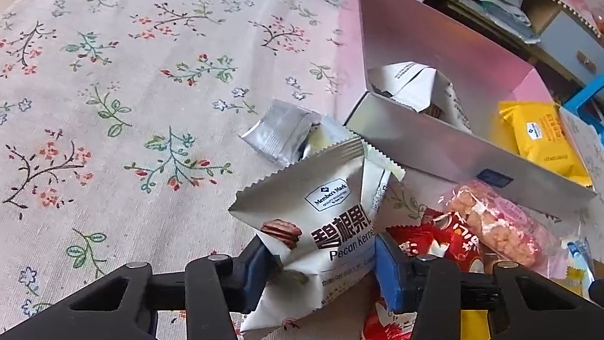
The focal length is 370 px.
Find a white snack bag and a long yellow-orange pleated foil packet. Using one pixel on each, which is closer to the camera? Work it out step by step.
White snack bag: at (306, 211), depth ≈ 13.7 cm
Long yellow-orange pleated foil packet: at (542, 142), depth ≈ 30.1 cm
Depths: 13.7 < 30.1
Closer to the camera: white snack bag
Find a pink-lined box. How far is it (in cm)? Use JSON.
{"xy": [387, 27], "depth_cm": 37.7}
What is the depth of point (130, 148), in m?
0.181
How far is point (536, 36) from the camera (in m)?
1.067
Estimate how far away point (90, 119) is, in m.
0.179
